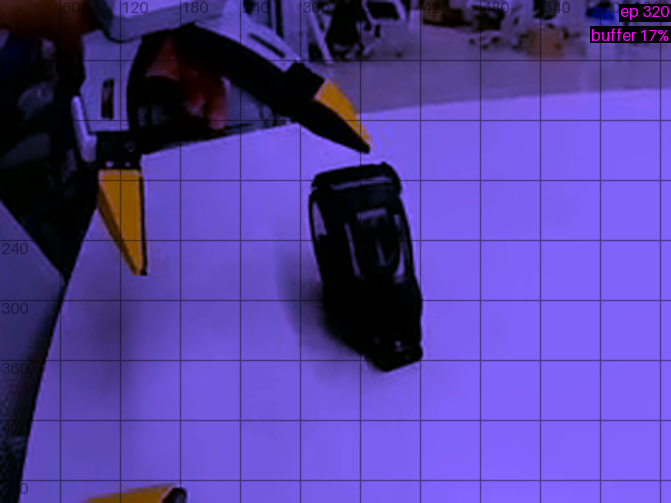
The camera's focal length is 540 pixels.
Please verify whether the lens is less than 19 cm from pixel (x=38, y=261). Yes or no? no
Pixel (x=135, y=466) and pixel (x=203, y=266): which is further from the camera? pixel (x=203, y=266)
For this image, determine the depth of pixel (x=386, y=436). 24.3 cm
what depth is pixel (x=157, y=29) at 26.6 cm
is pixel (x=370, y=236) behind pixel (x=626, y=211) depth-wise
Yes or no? no
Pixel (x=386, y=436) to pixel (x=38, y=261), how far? 30.8 cm
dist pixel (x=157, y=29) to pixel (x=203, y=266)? 18.0 cm
